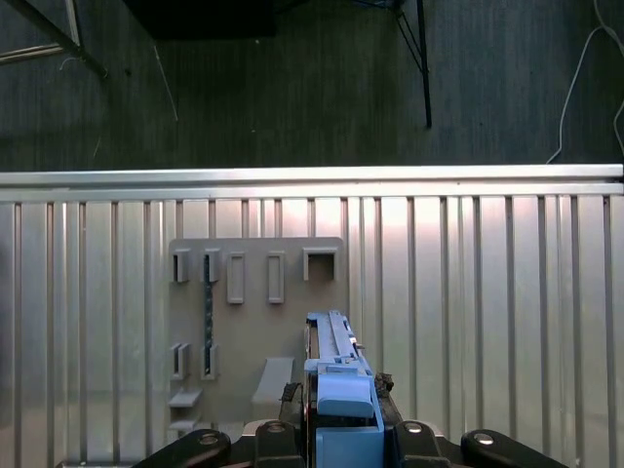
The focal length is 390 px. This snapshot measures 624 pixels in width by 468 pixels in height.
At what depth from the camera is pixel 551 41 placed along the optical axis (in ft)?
4.32

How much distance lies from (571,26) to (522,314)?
53.52 inches

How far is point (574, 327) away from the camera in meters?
0.46

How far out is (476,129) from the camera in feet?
4.26

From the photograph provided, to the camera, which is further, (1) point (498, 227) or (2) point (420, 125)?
(2) point (420, 125)

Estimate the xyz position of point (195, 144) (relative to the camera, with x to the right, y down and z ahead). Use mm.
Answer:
(-391, -314, 1291)

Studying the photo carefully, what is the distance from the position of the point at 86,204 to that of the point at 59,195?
0.110ft

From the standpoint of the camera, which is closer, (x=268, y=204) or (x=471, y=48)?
(x=268, y=204)

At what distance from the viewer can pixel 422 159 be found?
4.239 feet

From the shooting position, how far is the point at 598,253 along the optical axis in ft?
1.50

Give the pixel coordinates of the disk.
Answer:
(336, 356)

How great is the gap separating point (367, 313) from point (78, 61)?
4.558 feet

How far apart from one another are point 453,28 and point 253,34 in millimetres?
687

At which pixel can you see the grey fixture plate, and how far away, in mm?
(258, 312), 449 mm

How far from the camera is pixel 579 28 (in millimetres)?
1323

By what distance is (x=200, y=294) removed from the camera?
0.45 m

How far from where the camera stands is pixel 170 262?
0.43 metres

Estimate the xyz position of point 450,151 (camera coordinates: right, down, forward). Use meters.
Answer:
(0.468, -0.292, 1.295)
